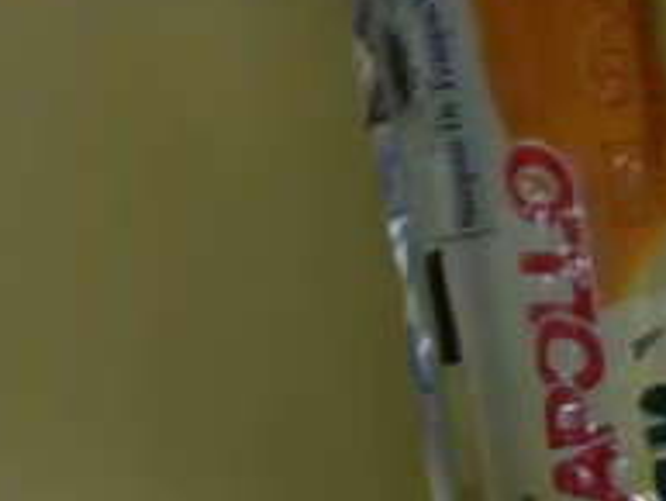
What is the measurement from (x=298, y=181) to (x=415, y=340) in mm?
25

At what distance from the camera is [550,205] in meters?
0.08

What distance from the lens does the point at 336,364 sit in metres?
0.11

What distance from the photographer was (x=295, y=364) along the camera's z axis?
0.11 m

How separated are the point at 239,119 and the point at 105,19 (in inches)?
0.61

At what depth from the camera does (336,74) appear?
10.5 cm

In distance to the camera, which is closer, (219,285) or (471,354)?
(471,354)

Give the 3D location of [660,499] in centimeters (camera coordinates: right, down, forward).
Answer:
(2.4, 1.9, 8.0)

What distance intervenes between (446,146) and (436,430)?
2.2 centimetres

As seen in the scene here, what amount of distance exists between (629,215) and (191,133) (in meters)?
0.04

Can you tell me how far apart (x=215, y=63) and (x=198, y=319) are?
2.4 cm

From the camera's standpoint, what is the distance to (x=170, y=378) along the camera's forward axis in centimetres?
10.9

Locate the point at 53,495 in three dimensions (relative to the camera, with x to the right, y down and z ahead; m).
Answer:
(-0.026, 0.024, 0.112)

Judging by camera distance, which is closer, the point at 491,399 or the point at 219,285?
the point at 491,399

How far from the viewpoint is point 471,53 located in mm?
84

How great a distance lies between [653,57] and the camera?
80mm

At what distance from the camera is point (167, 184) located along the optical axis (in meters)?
0.11

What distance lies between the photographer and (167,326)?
0.11 m

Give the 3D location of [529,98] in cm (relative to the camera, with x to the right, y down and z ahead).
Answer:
(1.5, -1.1, 8.2)
